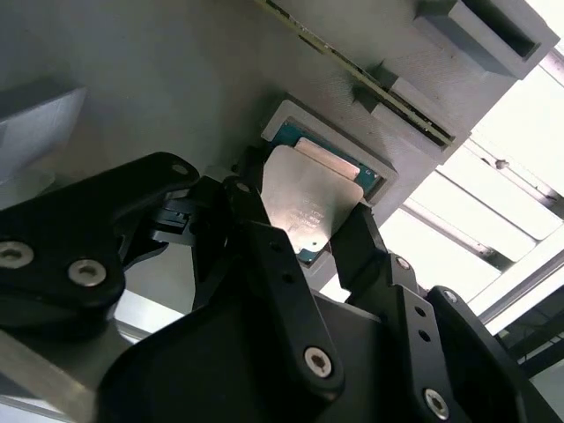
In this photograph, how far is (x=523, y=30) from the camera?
10.6 cm

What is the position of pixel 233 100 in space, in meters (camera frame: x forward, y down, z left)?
(0.139, -0.044, 0.019)

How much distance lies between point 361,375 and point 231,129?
0.349 ft

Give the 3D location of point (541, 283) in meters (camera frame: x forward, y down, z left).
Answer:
(0.195, 0.042, -0.147)

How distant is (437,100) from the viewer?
5.43 inches

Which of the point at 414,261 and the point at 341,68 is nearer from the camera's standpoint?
the point at 341,68

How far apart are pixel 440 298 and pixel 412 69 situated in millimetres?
85

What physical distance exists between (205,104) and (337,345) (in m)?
0.105

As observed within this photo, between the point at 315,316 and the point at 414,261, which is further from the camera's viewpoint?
the point at 414,261

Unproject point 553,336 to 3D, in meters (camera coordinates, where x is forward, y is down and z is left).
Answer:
(1.258, 0.462, -0.997)

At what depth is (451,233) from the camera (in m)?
0.180

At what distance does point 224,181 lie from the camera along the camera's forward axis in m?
0.113

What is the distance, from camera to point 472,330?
0.097m

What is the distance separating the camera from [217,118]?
142 millimetres

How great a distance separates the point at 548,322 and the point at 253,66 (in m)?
1.643

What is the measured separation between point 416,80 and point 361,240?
6.5cm

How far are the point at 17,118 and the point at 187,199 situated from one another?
60 millimetres

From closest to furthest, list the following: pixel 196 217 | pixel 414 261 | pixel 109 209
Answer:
pixel 109 209, pixel 196 217, pixel 414 261

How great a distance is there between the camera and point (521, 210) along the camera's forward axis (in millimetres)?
173

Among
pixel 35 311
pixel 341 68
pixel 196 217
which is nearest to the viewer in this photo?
pixel 35 311

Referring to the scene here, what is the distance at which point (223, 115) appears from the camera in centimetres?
14.2

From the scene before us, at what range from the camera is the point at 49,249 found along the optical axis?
6.2 cm

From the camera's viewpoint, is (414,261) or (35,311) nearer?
(35,311)
